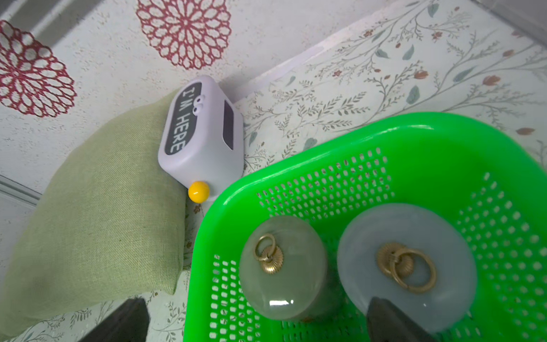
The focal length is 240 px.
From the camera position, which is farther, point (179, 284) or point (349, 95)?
point (349, 95)

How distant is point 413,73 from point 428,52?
41 millimetres

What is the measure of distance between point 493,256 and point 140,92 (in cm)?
62.9

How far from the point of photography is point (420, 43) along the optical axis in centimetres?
38.2

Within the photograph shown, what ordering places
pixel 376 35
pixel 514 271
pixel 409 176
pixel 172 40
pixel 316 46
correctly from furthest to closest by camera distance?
pixel 316 46 > pixel 172 40 > pixel 376 35 > pixel 409 176 > pixel 514 271

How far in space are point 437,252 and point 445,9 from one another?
0.403m

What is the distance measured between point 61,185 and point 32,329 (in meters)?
0.315

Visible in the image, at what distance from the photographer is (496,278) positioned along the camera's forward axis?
0.621 feet

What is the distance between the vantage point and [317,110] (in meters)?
0.408

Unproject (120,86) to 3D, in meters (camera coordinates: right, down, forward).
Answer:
(-0.347, -0.177, 0.519)

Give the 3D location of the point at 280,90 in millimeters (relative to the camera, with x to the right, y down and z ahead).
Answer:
(11, -148, 482)

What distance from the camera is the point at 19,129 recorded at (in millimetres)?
556

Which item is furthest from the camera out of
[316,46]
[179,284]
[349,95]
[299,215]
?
[316,46]

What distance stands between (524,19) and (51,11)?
2.512ft

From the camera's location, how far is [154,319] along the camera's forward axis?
33.6 cm

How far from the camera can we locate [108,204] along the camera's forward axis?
0.332 m

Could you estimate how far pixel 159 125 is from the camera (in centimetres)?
40.6

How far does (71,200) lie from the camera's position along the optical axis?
0.358 metres

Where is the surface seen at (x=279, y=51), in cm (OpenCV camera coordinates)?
(1.0, -23.5, 51.3)

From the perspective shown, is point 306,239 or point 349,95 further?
point 349,95

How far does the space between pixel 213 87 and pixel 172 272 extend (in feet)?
0.899

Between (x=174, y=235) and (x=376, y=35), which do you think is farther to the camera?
(x=376, y=35)

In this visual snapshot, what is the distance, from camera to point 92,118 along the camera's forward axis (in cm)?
56.0
